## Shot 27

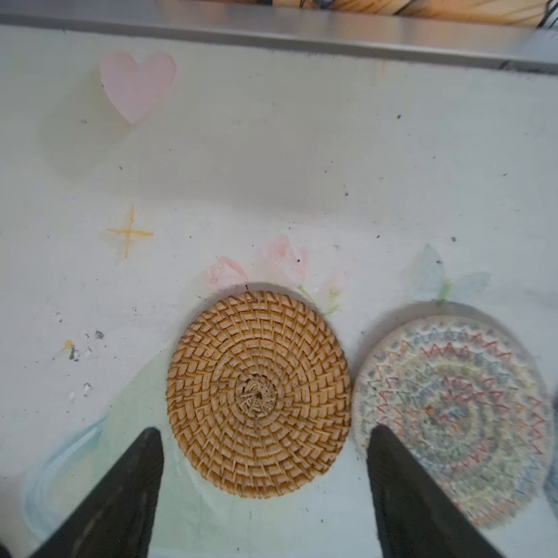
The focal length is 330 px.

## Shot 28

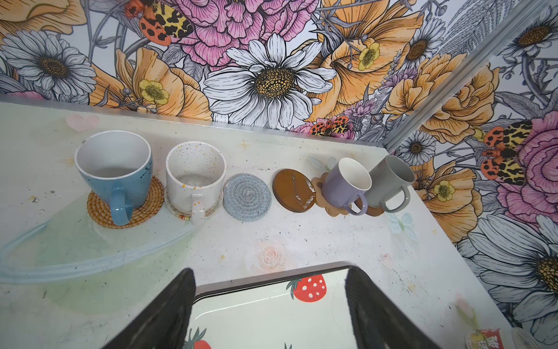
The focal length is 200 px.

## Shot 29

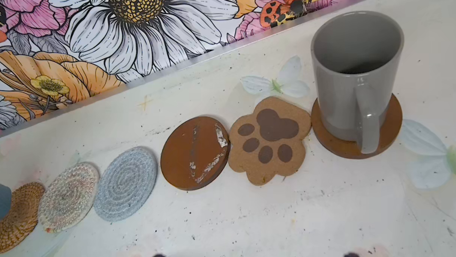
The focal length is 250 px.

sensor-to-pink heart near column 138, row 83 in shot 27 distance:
22 cm.
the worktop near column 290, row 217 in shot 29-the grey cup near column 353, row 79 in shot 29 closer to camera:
The grey cup.
